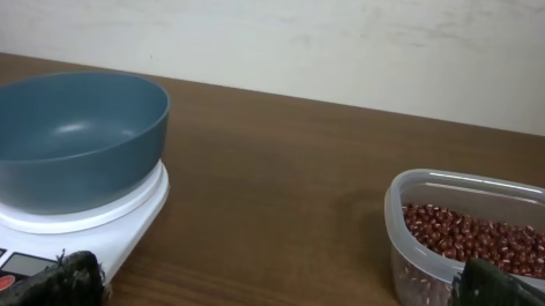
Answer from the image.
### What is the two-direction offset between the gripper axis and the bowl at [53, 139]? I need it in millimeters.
Left: 230 mm, down: 85 mm

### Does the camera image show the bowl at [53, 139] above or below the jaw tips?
Above

